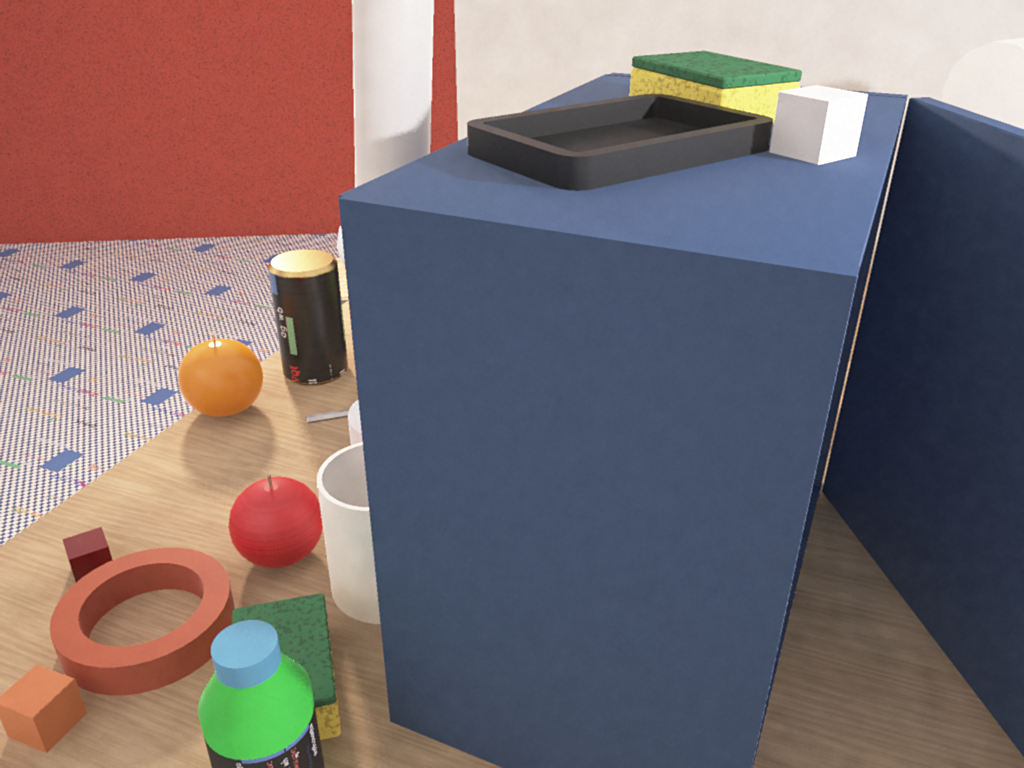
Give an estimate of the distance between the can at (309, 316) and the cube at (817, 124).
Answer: ~539 mm.
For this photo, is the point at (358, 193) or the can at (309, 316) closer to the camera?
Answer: The point at (358, 193).
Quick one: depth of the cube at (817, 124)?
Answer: ~389 mm.
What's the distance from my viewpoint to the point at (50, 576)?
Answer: ~604 mm.
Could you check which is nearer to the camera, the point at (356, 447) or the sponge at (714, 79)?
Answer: The sponge at (714, 79).
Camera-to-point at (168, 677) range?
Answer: ~518 mm.
